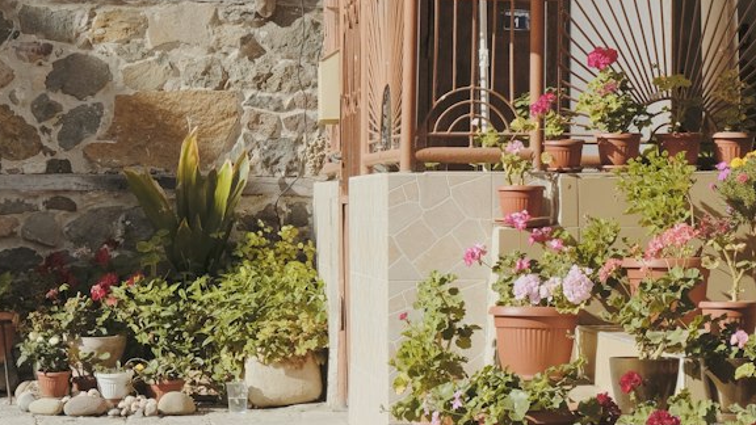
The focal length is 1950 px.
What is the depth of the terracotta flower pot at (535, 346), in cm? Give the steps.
Endpoints: (495, 341), (574, 341)
True size ~ 30.8 cm
Apparent size = 574 - 495 = 79 px
Depth = focal length * true size / apparent size = 1950 * 30.8 / 79 = 760.3 cm
